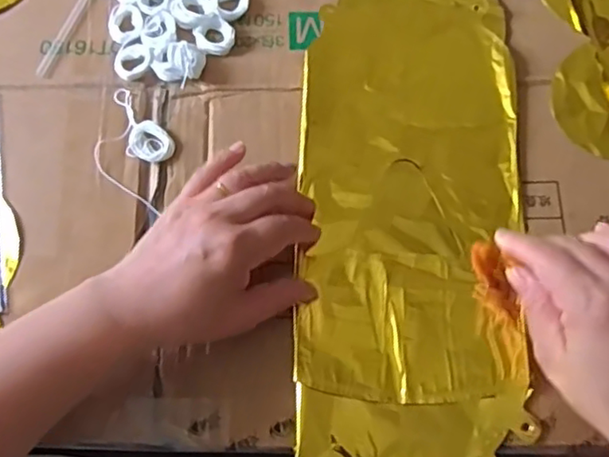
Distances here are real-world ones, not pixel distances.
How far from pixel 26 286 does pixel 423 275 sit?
0.862 feet

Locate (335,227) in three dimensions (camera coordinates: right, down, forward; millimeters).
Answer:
(20, 0, 418)

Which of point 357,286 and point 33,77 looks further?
point 33,77

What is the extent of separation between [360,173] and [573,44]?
0.609 feet

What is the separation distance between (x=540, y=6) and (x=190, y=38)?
0.859 feet

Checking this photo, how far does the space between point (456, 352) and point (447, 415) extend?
0.039 m

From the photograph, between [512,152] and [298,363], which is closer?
[298,363]

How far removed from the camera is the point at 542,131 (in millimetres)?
444

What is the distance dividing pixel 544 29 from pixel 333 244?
0.229 metres

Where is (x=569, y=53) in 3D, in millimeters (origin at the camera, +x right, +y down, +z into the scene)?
(189, -125, 463)

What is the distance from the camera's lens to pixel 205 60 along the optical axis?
45.3cm

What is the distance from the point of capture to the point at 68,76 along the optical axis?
1.490ft

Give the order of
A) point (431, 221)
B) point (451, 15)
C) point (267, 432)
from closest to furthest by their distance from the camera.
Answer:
point (267, 432), point (431, 221), point (451, 15)

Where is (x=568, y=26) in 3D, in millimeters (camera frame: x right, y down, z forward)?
(192, -147, 470)

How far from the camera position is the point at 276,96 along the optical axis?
448 millimetres

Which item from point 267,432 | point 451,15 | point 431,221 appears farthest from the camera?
point 451,15

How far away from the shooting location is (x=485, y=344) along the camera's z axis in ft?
1.300

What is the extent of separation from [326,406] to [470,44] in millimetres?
275

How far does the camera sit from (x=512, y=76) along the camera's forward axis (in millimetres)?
452

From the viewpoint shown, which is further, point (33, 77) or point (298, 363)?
point (33, 77)

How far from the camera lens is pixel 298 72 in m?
0.451

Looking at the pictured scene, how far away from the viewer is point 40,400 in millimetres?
316

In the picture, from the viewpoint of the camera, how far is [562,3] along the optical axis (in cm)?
47.9
